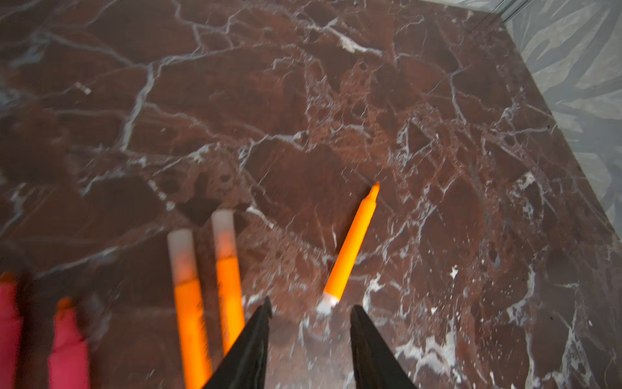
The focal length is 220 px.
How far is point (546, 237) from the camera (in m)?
0.317
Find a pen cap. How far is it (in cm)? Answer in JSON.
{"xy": [180, 239], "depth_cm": 16.0}
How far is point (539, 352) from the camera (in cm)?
25.4
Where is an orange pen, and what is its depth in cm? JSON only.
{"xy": [342, 269], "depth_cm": 19.0}
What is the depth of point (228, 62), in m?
0.222
